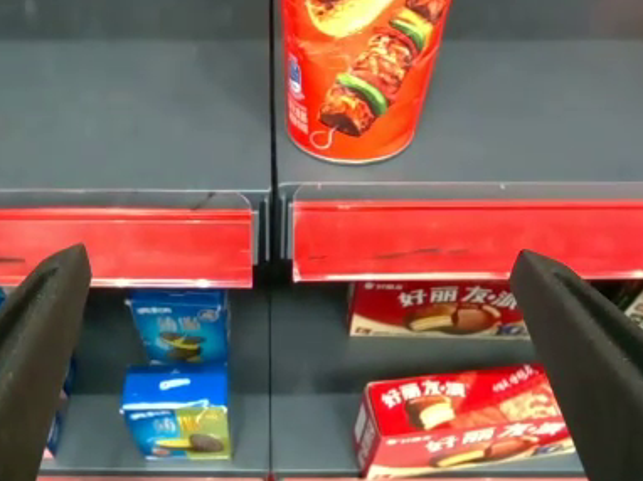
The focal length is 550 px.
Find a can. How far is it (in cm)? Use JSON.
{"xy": [362, 24], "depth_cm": 25.5}
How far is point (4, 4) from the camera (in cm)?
39.6
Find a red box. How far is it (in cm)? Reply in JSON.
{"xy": [475, 417], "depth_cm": 50.2}
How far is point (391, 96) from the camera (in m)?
0.287
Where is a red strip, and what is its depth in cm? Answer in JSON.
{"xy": [362, 239], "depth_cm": 31.6}
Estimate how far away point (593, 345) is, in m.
0.094
